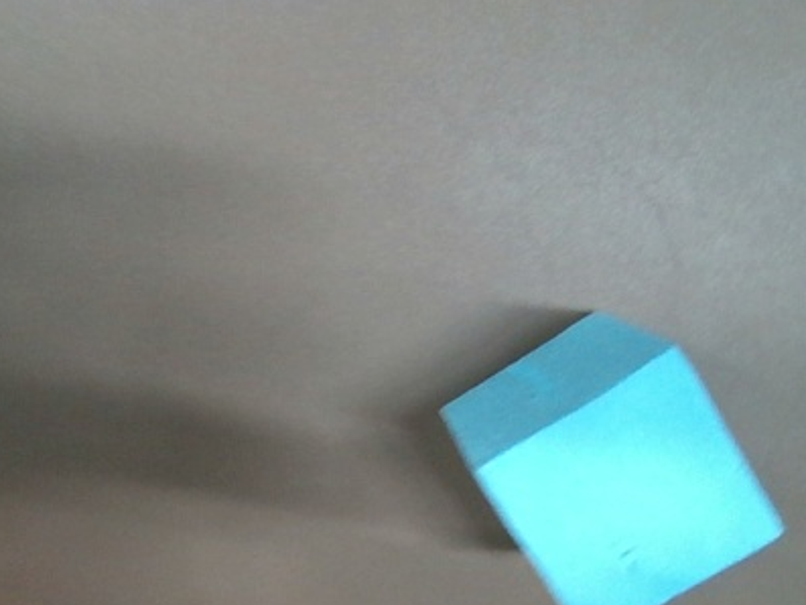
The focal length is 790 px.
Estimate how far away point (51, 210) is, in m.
0.239
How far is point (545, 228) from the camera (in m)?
0.243
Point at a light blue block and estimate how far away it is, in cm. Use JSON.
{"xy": [599, 447], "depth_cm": 19.8}
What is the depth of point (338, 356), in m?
0.251
